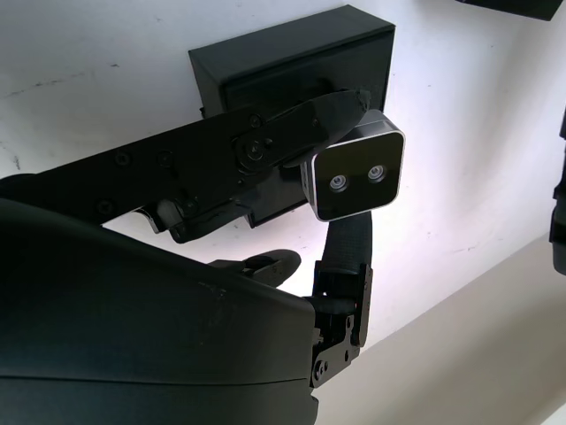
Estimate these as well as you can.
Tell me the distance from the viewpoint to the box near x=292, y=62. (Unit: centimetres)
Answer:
Depth: 14.2cm.
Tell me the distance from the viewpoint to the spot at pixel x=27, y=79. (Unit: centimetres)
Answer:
Depth: 13.4cm.
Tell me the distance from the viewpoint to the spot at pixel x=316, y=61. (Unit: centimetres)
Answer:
Depth: 14.7cm.
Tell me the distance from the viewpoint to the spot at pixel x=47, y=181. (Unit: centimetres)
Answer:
Depth: 6.5cm.
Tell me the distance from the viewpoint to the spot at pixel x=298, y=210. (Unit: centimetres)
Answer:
Depth: 25.6cm.
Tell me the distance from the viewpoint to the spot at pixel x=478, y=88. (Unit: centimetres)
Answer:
Depth: 27.3cm.
